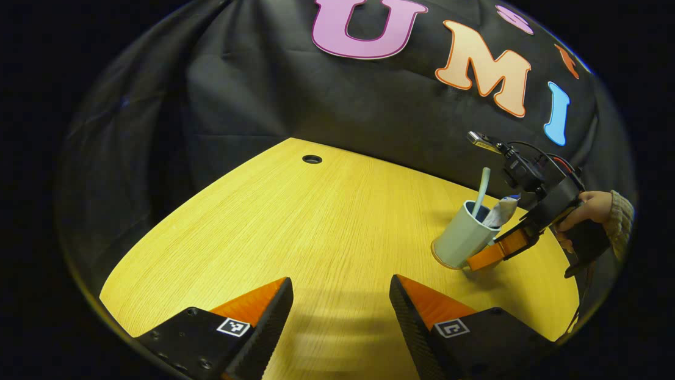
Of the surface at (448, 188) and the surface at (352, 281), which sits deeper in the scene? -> The surface at (448, 188).
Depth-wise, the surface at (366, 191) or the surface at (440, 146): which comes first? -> The surface at (366, 191).
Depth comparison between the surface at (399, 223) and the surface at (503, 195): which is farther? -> The surface at (503, 195).
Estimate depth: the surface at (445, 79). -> 41.2 cm.
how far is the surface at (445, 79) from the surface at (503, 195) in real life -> 52.6 cm.
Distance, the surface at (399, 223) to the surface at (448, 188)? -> 30.4 cm.
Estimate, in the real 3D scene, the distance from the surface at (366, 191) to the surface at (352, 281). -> 23.9 cm.
